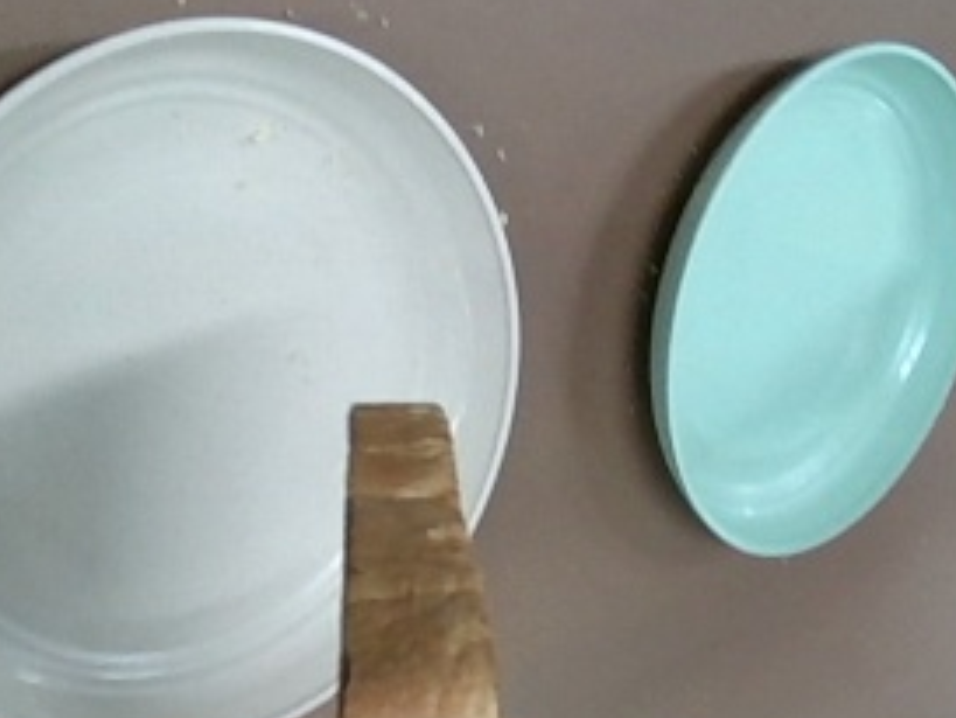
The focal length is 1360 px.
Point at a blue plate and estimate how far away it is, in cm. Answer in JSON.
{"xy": [828, 250], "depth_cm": 55.6}
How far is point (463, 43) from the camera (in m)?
0.405
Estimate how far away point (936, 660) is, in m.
0.767
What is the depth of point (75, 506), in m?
0.366
